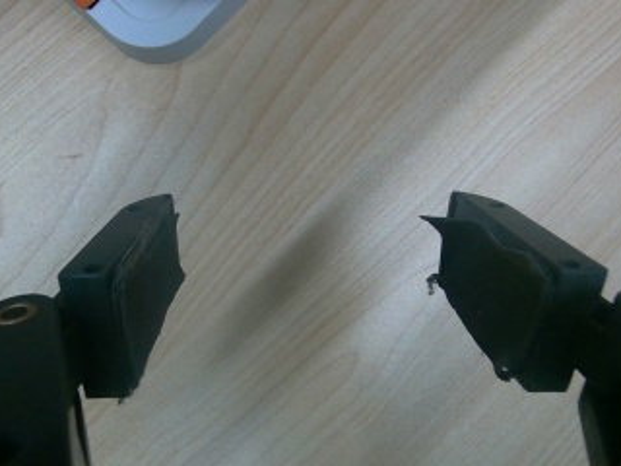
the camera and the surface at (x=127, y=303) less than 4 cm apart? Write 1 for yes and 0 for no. 0
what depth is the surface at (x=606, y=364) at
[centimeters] 7.1 cm
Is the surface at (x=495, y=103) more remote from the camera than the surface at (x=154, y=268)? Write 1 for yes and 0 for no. 1
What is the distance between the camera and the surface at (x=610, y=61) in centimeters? 16.7 cm
